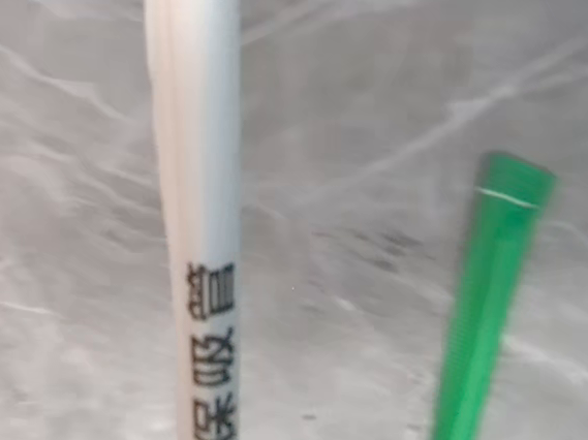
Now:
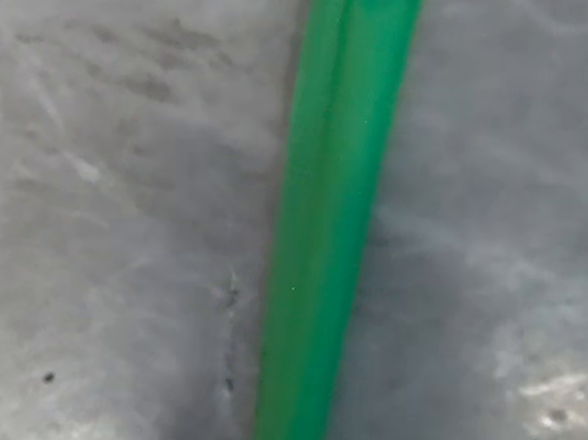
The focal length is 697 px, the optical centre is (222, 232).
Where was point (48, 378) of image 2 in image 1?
[308, 417]
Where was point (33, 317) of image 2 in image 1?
[304, 381]
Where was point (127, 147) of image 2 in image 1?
[367, 293]
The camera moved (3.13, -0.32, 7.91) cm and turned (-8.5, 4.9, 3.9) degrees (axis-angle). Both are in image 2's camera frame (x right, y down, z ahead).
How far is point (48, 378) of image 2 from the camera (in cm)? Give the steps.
Same point in image 1: (308, 417)
Lens distortion: small, but non-square pixels can throw off triangulation
Depth by eye ≈ 9.3 cm
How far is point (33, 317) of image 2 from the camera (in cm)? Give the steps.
Same point in image 1: (304, 381)
Lens distortion: small, but non-square pixels can throw off triangulation
Depth by eye ≈ 9.2 cm
